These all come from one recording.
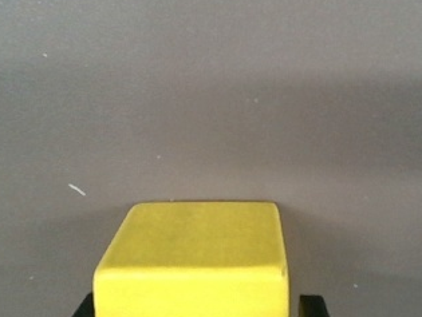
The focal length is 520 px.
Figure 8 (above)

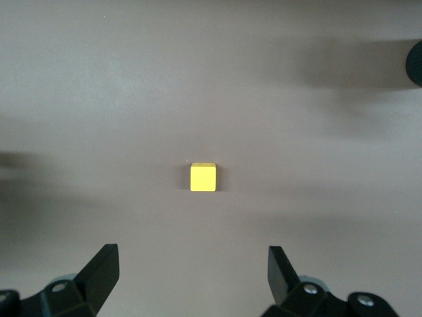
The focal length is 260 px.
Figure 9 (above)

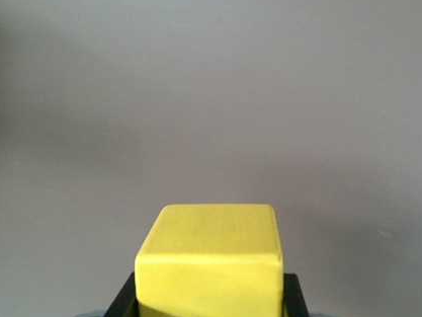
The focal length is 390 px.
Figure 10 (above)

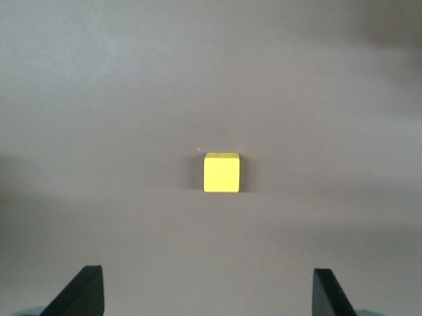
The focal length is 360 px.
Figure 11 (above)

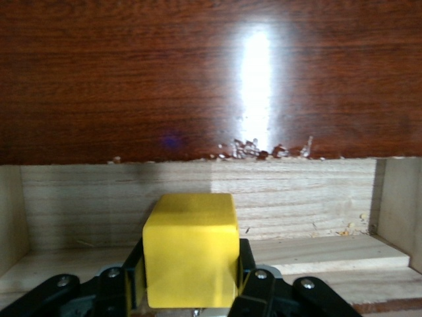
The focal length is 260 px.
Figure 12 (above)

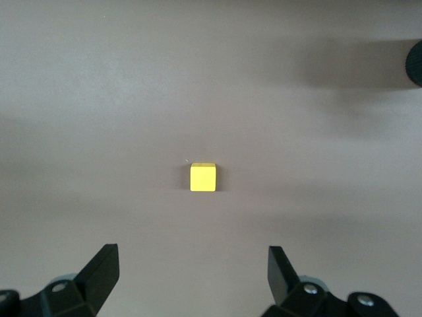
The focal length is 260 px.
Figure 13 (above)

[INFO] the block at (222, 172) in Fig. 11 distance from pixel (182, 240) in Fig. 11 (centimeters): 15.1
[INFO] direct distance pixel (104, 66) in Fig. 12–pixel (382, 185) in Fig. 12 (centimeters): 24.1
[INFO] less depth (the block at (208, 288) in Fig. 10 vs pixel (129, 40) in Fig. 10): block at (208, 288) in Fig. 10
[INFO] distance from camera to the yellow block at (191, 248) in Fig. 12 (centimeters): 13.1
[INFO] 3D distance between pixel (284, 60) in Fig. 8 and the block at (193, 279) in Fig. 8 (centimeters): 7.4
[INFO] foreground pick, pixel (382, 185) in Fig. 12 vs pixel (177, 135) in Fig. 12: pixel (177, 135) in Fig. 12
